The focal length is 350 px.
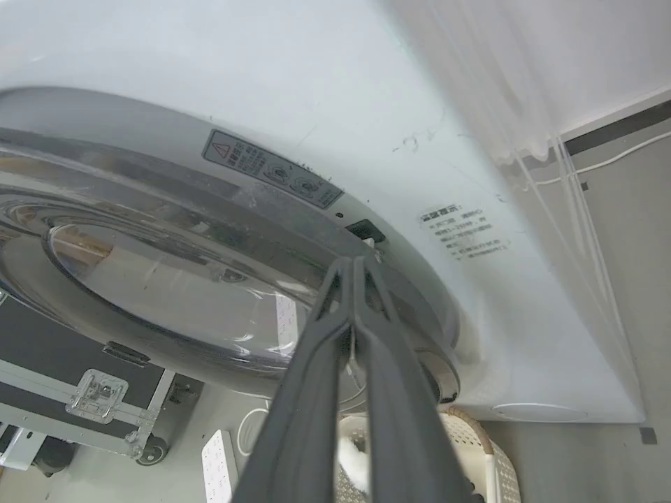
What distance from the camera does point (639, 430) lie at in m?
0.42

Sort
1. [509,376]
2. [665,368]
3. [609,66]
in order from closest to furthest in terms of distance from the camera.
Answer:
[509,376] → [665,368] → [609,66]

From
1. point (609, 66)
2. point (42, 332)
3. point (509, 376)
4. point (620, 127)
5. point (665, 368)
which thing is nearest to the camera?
point (509, 376)

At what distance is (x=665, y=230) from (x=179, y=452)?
1402 mm

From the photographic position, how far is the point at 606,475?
423 millimetres

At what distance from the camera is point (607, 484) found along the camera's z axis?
0.42 metres

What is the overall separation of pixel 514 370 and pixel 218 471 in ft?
2.92

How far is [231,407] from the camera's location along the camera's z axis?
1.08 meters

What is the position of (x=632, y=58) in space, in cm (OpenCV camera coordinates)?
(48.4, -31.5, 52.3)

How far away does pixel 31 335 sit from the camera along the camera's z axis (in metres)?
0.79

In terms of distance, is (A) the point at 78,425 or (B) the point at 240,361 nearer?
(B) the point at 240,361

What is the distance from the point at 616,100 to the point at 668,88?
77mm

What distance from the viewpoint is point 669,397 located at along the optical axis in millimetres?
421

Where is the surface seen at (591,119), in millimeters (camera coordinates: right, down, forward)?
(482, -250, 620)

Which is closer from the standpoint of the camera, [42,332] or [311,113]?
[311,113]

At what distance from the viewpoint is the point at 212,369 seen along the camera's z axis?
0.48 meters

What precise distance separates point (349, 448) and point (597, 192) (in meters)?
0.66

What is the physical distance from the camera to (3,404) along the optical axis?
0.72 meters

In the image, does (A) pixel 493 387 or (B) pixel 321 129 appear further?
(A) pixel 493 387

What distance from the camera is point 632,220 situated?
22.63 inches

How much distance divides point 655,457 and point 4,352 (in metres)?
1.17

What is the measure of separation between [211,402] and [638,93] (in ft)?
4.53

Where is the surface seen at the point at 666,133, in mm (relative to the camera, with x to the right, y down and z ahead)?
(612, -218, 594)
